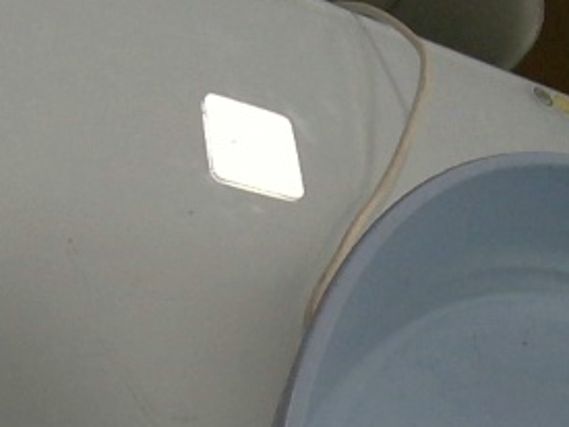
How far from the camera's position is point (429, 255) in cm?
13.8

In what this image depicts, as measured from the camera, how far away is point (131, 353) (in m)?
0.412

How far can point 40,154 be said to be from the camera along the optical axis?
456 mm

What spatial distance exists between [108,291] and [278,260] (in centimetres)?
12.6

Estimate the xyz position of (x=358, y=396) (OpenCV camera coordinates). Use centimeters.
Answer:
(1.2, 2.9, 13.1)

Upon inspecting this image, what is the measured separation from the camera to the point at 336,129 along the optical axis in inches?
25.07

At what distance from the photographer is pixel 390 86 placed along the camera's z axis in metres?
0.715

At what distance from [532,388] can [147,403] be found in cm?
27.5

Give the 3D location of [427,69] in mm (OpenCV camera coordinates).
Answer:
(116, -118, 734)

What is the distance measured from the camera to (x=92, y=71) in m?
0.521

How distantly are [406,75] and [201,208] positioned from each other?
11.85 inches

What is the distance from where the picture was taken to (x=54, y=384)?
14.76 inches

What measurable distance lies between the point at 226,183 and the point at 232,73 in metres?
0.107

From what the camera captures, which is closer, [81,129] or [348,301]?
[348,301]

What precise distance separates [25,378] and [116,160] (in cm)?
16.3

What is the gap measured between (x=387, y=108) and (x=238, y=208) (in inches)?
8.51

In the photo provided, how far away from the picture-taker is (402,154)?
0.659 m

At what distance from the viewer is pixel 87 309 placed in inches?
16.23

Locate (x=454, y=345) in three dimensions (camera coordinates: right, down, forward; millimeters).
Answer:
(29, 23, 150)
